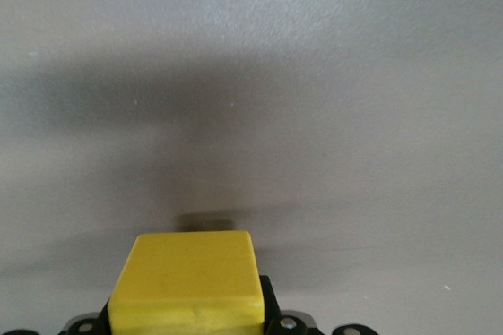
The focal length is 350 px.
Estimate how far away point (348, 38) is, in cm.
14.0
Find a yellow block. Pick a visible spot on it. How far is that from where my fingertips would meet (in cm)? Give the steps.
Where the fingertips would meet: at (195, 292), depth ≈ 16.4 cm
Yellow block: at (186, 301), depth ≈ 10.9 cm
Forward = object depth - fingertip depth = 10.9 - 16.4 = -5.5 cm
Right of the fingertips ≈ 0.1 cm
Down from the fingertips ≈ -1.7 cm
Distance = sqrt(forward^2 + right^2 + down^2) = sqrt((-5.5)^2 + 0.1^2 + (-1.7)^2) = 5.8 cm
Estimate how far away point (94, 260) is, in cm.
17.4
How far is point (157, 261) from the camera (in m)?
0.131
